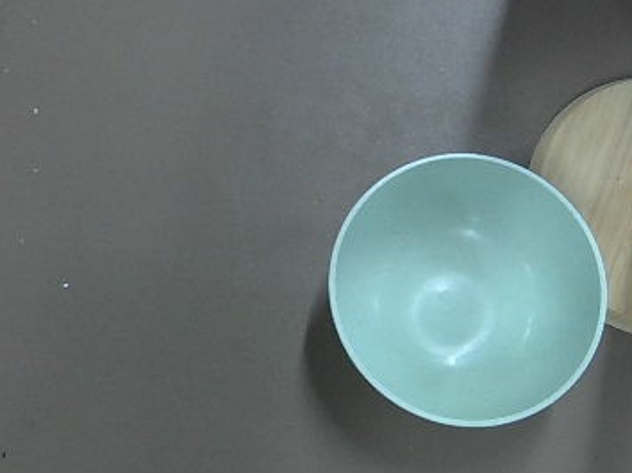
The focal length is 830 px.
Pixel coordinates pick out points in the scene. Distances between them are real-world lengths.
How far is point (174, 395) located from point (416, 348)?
0.424 ft

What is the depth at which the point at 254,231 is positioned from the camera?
45.6cm

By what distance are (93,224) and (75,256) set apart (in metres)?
0.02

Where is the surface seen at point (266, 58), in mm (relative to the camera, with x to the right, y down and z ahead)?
(-28, -102, 483)

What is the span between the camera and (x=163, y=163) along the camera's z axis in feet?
1.53

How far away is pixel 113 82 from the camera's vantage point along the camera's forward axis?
47.7 centimetres

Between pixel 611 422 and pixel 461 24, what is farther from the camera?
pixel 461 24

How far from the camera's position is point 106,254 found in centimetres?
45.0

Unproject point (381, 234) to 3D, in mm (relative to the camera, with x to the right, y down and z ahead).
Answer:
(33, -1, 420)

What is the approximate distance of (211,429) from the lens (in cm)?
42.7

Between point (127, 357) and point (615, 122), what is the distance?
0.30 meters

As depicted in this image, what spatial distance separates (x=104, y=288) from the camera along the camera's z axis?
446 mm

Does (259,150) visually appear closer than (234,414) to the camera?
No

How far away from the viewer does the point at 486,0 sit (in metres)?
0.50

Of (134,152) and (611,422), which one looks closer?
(611,422)

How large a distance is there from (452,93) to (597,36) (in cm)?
9.5

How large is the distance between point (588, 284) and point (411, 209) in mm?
95

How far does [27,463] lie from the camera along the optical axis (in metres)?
0.42

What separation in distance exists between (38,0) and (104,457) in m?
0.26

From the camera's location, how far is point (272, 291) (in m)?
0.45

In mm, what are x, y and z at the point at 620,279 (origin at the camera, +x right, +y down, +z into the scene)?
(165, 23, 442)
